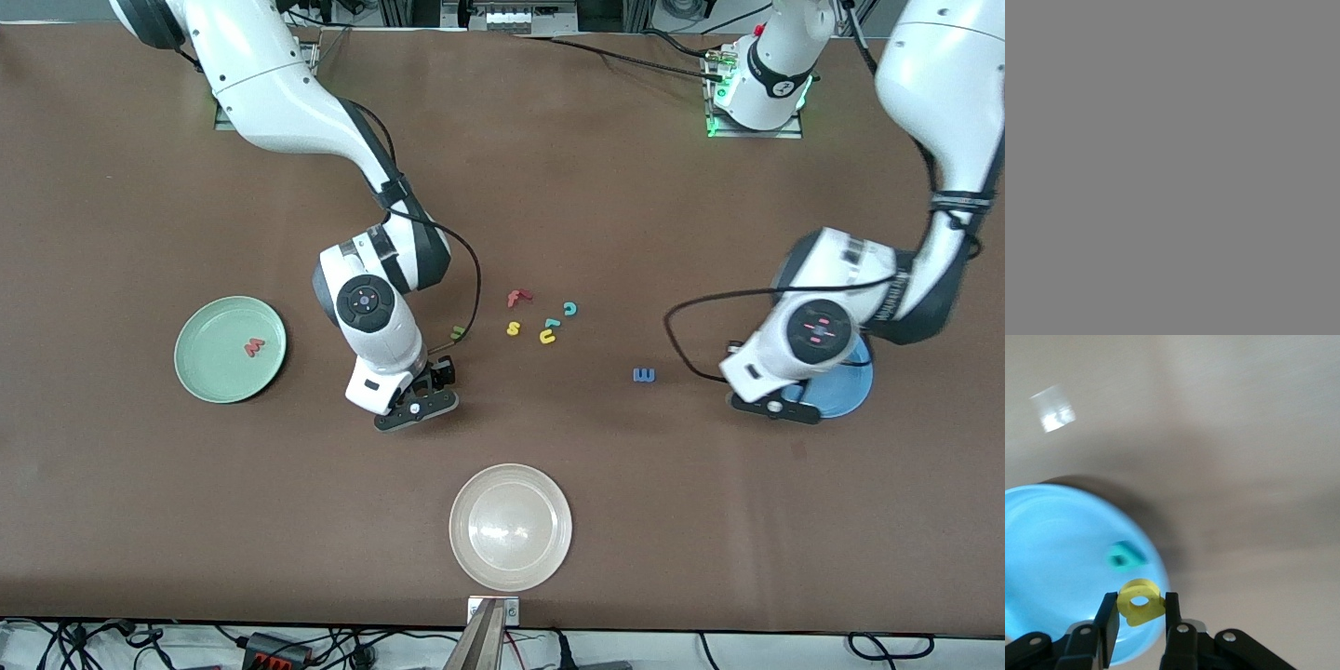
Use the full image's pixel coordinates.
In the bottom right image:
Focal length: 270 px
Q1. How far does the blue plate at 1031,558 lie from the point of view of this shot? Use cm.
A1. The camera is 26.0 centimeters from the blue plate at 1031,558.

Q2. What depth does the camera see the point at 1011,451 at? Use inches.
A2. Its depth is about 9.0 inches.

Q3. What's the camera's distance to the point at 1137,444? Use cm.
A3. Depth: 21.3 centimeters.

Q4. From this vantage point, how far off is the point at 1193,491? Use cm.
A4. Its depth is about 22.0 centimeters.

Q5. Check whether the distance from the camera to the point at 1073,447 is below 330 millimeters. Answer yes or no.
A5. yes

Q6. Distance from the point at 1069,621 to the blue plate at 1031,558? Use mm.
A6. roughly 80 millimeters

